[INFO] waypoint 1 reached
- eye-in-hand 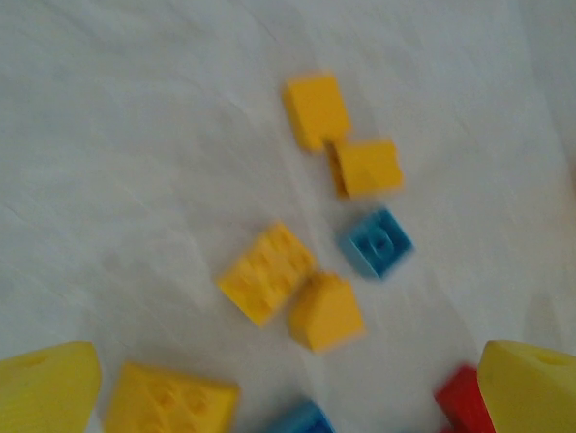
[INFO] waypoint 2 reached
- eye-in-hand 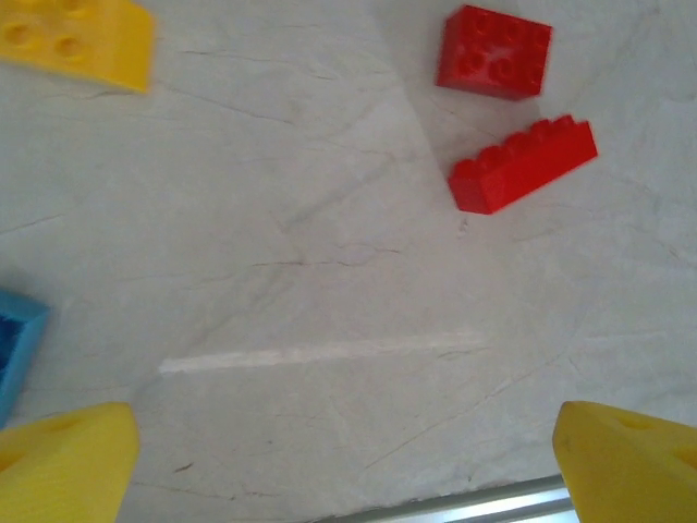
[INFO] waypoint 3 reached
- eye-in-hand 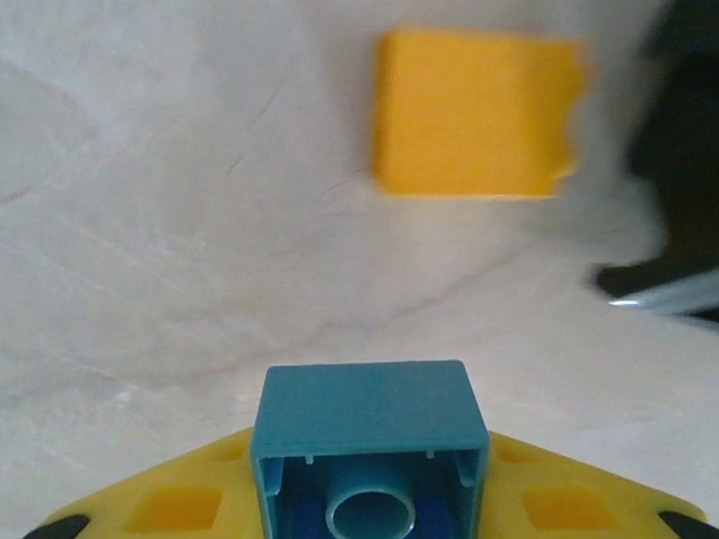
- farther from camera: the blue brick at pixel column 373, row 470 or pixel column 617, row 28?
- Pixel column 617, row 28 is more distant.
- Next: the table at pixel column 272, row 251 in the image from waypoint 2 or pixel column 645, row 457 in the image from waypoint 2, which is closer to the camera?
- The closer one is pixel column 645, row 457 in the image from waypoint 2.
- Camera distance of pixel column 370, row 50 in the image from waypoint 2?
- Pixel column 370, row 50 in the image from waypoint 2 sits about 20.2 centimetres away.
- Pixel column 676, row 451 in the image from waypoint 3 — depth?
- Approximately 16.8 centimetres.
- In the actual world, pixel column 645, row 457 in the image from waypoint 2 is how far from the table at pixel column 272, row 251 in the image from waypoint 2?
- Estimated: 16.8 centimetres.
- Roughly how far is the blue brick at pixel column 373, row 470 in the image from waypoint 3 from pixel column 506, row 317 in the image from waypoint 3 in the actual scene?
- Around 7.2 centimetres.
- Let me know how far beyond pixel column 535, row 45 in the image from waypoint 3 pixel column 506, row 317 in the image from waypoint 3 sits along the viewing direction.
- That's about 3.9 centimetres.
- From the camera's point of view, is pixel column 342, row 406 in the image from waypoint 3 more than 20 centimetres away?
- Nope.
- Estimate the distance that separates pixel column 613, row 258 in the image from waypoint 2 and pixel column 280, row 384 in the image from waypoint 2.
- roughly 20.9 centimetres
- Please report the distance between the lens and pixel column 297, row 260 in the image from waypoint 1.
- It's 20.5 centimetres away.
